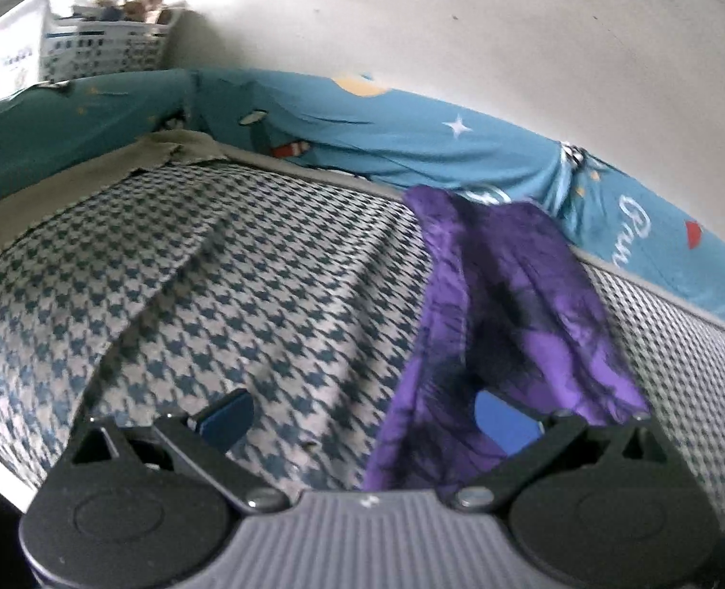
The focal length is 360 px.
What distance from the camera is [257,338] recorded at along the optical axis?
241mm

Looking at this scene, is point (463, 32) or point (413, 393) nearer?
point (413, 393)

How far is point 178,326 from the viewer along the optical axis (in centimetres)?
23.0

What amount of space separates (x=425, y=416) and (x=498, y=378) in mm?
84

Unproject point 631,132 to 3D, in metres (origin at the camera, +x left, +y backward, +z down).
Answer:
(-0.525, -0.498, -0.327)

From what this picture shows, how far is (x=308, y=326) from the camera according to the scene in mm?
268

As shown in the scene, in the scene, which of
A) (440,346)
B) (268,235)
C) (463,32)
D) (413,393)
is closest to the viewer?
(413,393)

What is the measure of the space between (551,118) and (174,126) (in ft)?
2.27

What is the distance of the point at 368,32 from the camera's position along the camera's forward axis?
534 mm

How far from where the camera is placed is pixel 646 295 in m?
0.46

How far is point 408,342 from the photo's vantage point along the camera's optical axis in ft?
0.90

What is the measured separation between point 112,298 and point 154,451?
0.701 feet

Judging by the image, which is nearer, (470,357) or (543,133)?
(470,357)

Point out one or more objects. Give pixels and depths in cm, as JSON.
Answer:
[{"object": "houndstooth-covered bed", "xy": [247, 284], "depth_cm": 29.5}]

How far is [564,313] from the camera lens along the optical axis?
30.0cm

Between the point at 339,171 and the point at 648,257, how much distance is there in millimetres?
582

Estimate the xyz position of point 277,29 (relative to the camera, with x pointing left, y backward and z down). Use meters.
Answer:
(0.173, -0.554, -0.533)

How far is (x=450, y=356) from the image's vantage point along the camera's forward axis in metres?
0.22
